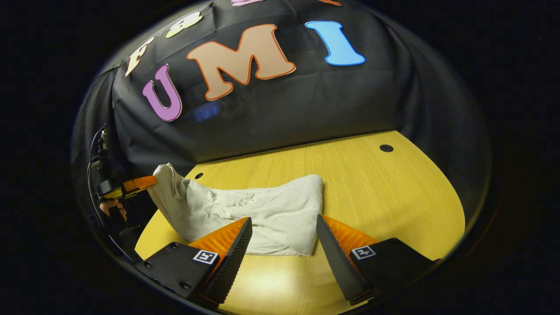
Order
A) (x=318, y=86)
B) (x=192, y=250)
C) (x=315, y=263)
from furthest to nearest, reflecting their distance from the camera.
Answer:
(x=318, y=86)
(x=315, y=263)
(x=192, y=250)

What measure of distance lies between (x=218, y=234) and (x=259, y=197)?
0.262 m

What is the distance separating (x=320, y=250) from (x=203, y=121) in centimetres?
68.0

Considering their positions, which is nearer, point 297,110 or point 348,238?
point 348,238

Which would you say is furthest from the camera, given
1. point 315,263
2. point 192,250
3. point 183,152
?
point 183,152

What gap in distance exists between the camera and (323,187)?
37.5 cm

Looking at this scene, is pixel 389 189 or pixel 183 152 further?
pixel 183 152

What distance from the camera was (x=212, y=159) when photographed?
713mm

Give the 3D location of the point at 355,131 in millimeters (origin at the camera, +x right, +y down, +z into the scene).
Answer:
(329, -148, 544)

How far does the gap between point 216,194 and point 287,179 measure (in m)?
0.243

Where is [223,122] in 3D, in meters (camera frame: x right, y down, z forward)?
(-0.247, -0.192, 0.554)

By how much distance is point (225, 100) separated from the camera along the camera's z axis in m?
0.487

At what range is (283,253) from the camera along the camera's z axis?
0.738ft

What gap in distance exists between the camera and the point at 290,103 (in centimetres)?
49.7

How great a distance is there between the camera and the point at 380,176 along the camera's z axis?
0.329 metres

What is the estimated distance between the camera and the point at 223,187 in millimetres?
508

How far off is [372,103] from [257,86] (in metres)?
0.479

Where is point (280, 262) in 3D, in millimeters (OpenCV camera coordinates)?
(0, 231, 212)

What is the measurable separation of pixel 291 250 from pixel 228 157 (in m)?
0.608

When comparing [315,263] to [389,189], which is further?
[389,189]

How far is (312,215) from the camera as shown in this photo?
0.255m

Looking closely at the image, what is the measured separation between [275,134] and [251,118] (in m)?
0.130

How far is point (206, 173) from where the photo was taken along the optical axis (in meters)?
0.642
